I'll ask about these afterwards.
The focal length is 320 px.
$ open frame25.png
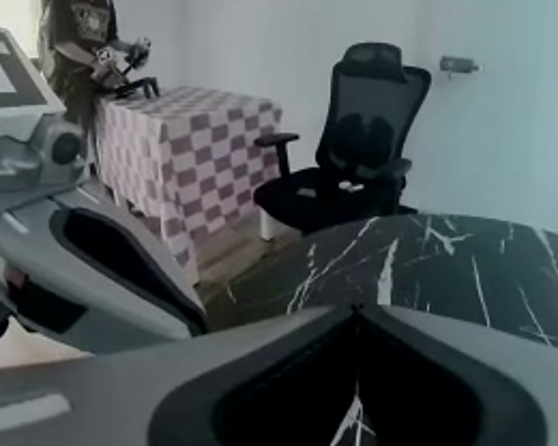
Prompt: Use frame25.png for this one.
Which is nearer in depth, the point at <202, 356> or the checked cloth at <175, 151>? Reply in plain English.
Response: Of the point at <202, 356> and the checked cloth at <175, 151>, the one in front from the camera's view is the point at <202, 356>.

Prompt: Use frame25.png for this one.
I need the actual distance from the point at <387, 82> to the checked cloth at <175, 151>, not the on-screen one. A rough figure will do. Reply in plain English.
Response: Going straight from the point at <387, 82> to the checked cloth at <175, 151> covers 3 feet.

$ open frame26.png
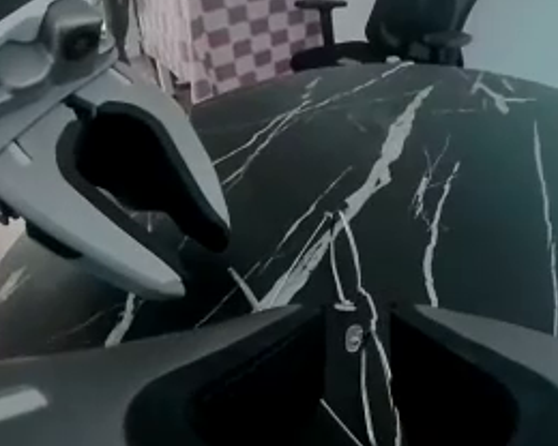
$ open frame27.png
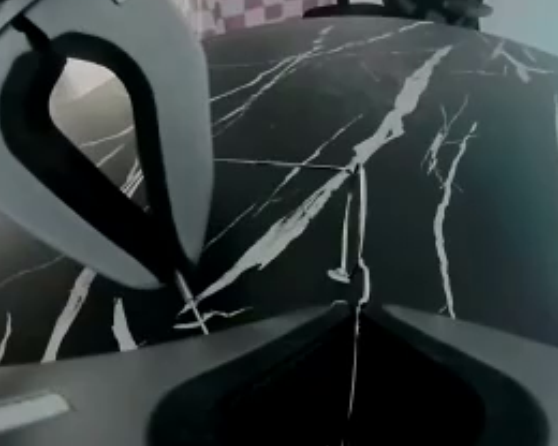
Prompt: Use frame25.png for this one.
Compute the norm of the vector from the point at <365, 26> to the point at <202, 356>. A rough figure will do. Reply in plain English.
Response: The straight-line distance between the point at <365, 26> and the point at <202, 356> is 7 feet.

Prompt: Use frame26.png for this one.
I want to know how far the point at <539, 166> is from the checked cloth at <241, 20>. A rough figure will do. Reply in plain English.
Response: The distance from the point at <539, 166> to the checked cloth at <241, 20> is 4 feet.

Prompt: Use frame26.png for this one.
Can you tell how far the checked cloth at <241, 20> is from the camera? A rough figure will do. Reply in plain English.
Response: From the lens, the checked cloth at <241, 20> is about 4 feet away.

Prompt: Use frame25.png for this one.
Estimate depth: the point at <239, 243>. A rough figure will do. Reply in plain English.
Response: The depth of the point at <239, 243> is 6 feet.

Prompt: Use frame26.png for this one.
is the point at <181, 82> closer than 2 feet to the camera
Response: Nope.

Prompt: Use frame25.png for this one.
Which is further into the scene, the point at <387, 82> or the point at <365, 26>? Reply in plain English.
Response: Ranking the point at <387, 82> and the point at <365, 26> by depth, the farther comes out as the point at <365, 26>.

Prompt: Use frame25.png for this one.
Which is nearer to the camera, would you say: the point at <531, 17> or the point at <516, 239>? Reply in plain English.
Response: The point at <531, 17> and the point at <516, 239> differ in depth, and the closer of them is the point at <516, 239>.

